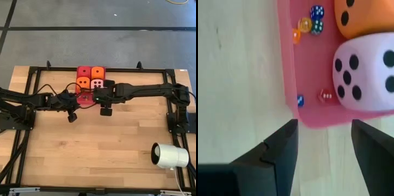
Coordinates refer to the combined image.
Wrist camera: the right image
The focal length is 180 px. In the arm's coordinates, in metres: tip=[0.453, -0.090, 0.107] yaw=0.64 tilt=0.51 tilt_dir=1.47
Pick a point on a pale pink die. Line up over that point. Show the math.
Pale pink die: at (376, 71)
Where the gripper would land: (284, 113)
Gap right in the picture ~ 0.077 m
Gap up in the picture ~ 0.046 m
Picture right, in the arm's axes = (cos(yaw), sin(yaw)) = (cos(0.64), sin(0.64)) = (0.802, 0.597)
Picture up, in the arm's axes = (-sin(yaw), cos(yaw)) = (-0.597, 0.802)
Move = gap right * picture right + gap up * picture up = 0.077 * (0.802, 0.597) + 0.046 * (-0.597, 0.802) = (0.034, 0.083) m
Target = tip + move = (0.453, -0.090) + (0.034, 0.083) = (0.487, -0.007) m
Distance to move = sqrt(0.034**2 + 0.083**2) = 0.090 m
Lined up already (within 0.02 m)? 0.090 >= 0.02, so no
